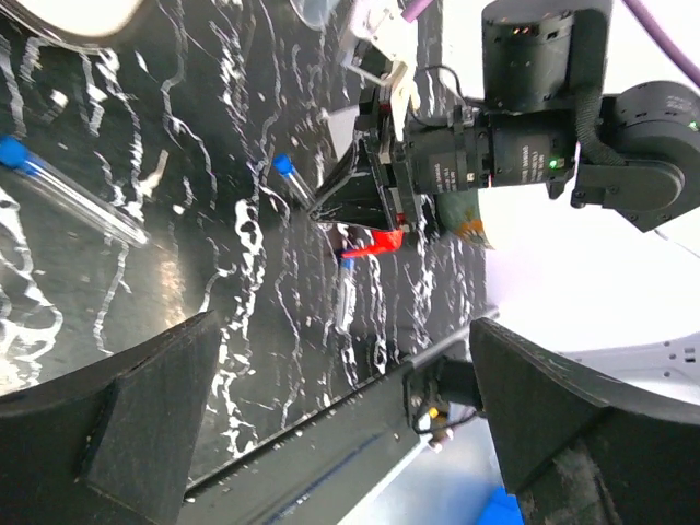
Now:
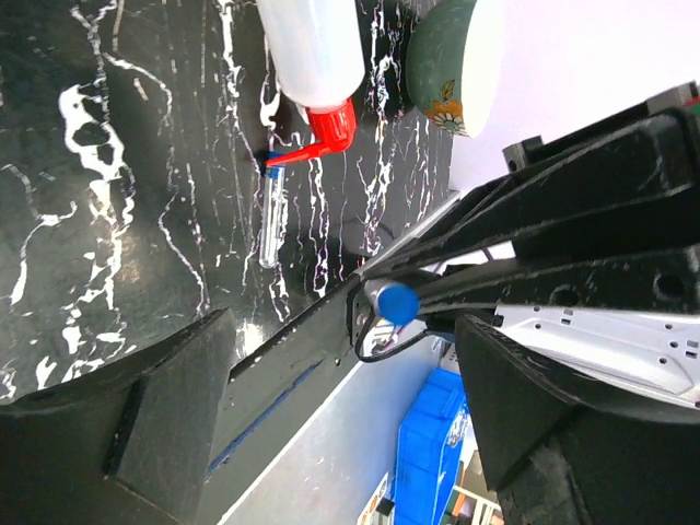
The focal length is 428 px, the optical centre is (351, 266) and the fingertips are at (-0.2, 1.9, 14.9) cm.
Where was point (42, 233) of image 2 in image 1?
[217, 279]
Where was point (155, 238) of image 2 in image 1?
[273, 297]
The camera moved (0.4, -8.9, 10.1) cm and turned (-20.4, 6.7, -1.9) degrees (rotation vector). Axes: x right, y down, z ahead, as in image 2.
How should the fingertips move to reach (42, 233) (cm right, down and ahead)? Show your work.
Match in image 1: (217, 279)
Lens distortion: small
With the camera's turn undone = (217, 279) rotated by (20.4, -6.7, 1.9) degrees = (152, 112)
Shift in y = 112 − 233 = -121 px
Pixels from centre = 112 − 266 = -154 px
Depth = (focal length × move down − pixels from centre × move ahead) ÷ shift = (428 × (-8.9) − (-154) × 10.1) ÷ (-121) = (-3809.2 − (-1555.4)) ÷ (-121) = -2253.8 ÷ (-121) = 18.6 cm
Right of the camera ≈ -13.6 cm
Down from the camera ≈ -1.5 cm
From the fingertips = (right, down, depth) − fingertips = (-13.6, -1.5, 18.6) − (-0.2, 1.9, 14.9) = (-13.4, -3.4, 3.7) cm
Between the fingers? no
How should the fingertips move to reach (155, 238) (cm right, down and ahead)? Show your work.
Match in image 1: (273, 297)
Lens distortion: small
With the camera's turn undone = (273, 297) rotated by (20.4, -6.7, 1.9) degrees = (217, 136)
Shift in y = 136 − 238 = -102 px
Pixels from centre = 136 − 266 = -130 px
Depth = (focal length × move down − pixels from centre × move ahead) ÷ shift = (428 × (-8.9) − (-130) × 10.1) ÷ (-102) = (-3809.2 − (-1313)) ÷ (-102) = -2496.2 ÷ (-102) = 24.5 cm
Right of the camera = (x − centre x) × depth ÷ focal length = (155 − 351) × 24.5 ÷ 428 = -11.2 cm
Down from the camera = (y − centre y) × depth ÷ focal length = (238 − 266) × 24.5 ÷ 428 = -1.6 cm
From the fingertips = (right, down, depth) − fingertips = (-11.2, -1.6, 24.5) − (-0.2, 1.9, 14.9) = (-11.0, -3.5, 9.6) cm
Between the fingers? no
